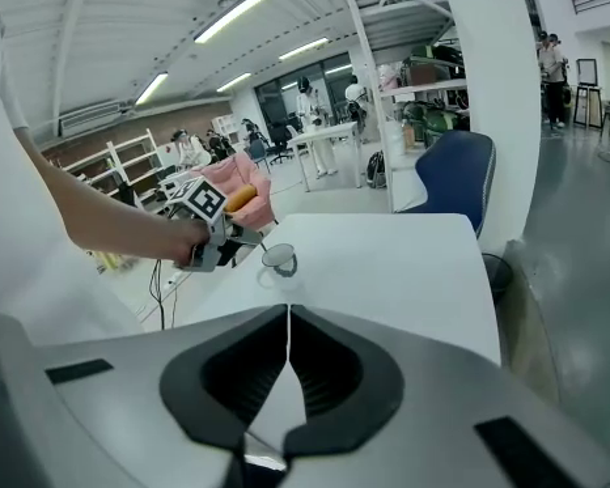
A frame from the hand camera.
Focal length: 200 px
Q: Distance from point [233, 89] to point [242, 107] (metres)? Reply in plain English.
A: The straight-line distance between point [242, 107] and point [233, 89] is 0.65 m.
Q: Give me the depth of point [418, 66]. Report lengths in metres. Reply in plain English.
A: From the lens, point [418, 66] is about 0.66 m away.
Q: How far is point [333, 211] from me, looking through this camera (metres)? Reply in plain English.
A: Judging by eye, point [333, 211] is 2.17 m from the camera.
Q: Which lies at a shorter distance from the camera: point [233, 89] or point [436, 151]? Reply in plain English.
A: Comparing point [233, 89] with point [436, 151], the nearer to the camera is point [436, 151].
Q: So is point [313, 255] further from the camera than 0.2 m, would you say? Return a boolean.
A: True
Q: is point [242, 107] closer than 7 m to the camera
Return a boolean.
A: True
